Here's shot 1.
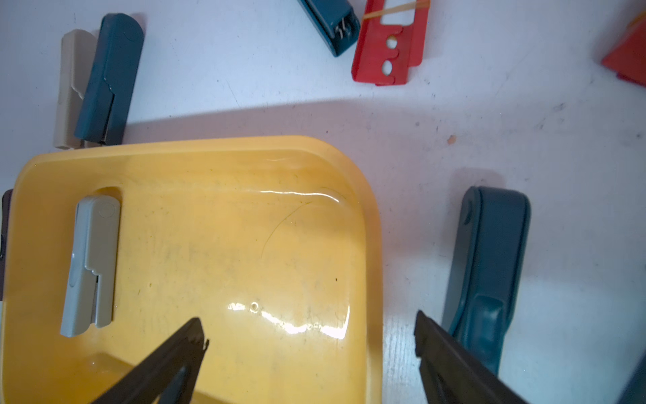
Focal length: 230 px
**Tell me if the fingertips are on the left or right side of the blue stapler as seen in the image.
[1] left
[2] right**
2

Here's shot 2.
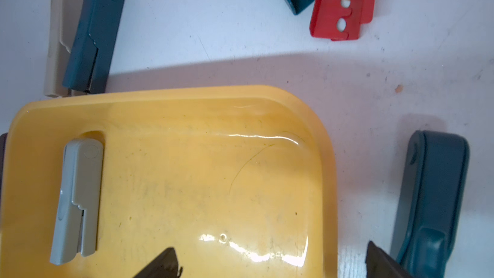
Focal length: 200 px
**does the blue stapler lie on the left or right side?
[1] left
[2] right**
1

